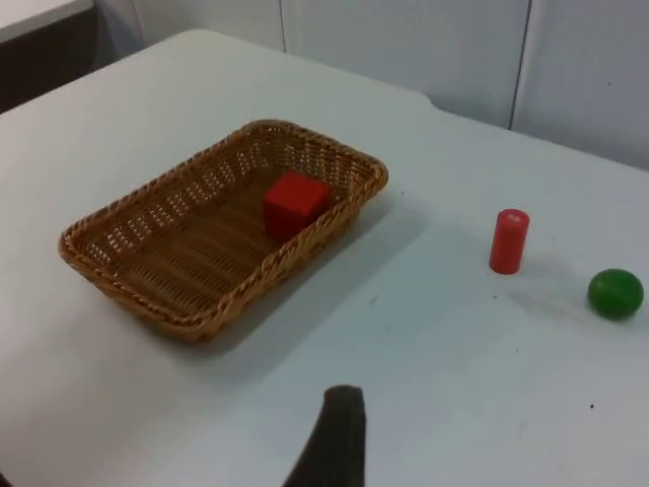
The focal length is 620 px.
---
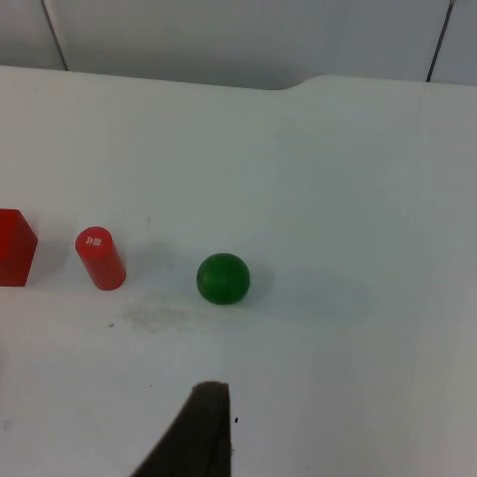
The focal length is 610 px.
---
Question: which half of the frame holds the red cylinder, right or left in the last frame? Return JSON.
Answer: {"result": "left"}

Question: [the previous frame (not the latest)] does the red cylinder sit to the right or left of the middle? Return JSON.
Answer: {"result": "right"}

